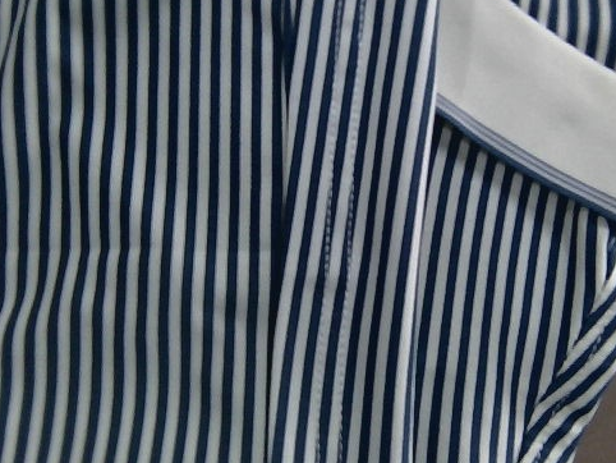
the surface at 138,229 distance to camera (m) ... 0.174
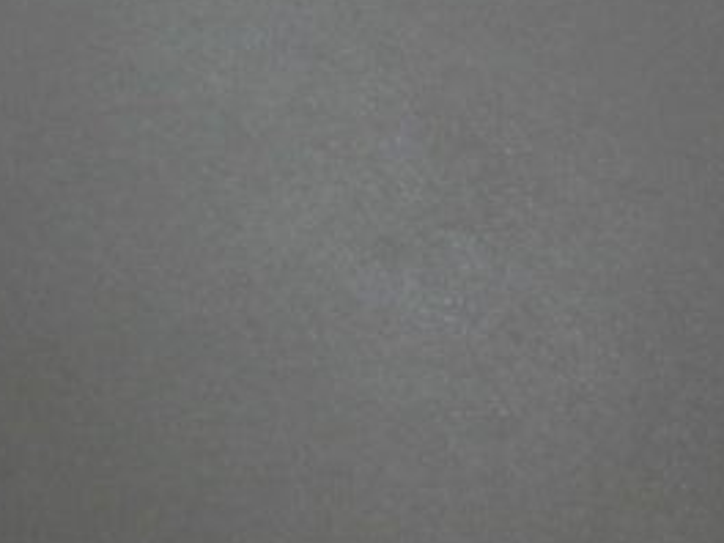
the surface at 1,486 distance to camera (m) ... 0.240
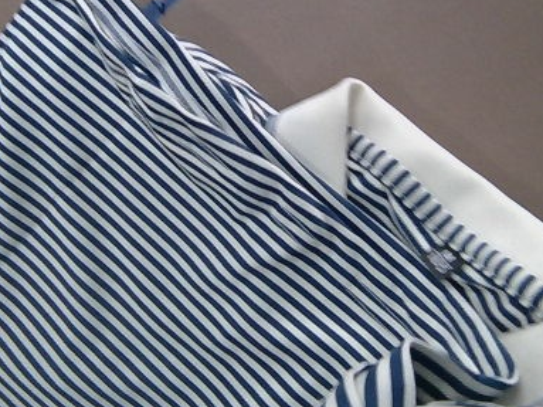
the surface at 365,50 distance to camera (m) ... 0.299
